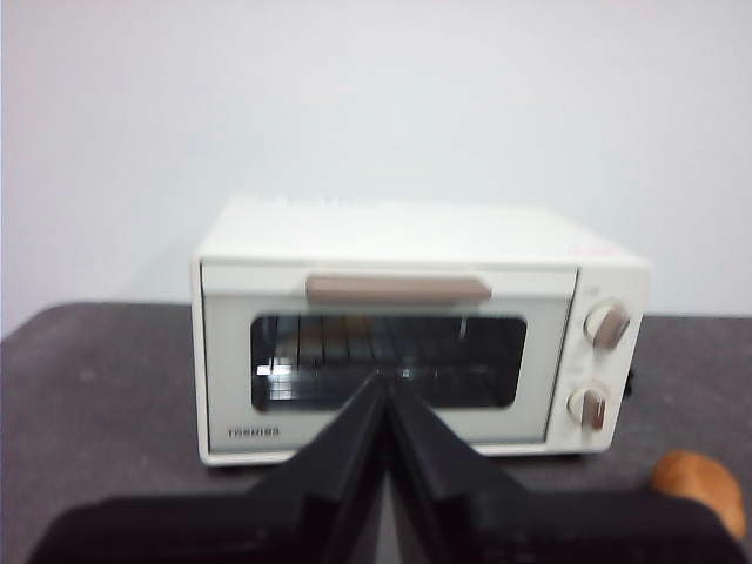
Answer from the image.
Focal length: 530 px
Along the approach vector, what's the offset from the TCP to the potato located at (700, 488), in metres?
~0.219 metres

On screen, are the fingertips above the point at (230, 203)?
no

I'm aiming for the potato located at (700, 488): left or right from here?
right

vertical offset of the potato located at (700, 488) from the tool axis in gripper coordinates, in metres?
0.216 metres down

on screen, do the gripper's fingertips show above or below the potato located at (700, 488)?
above

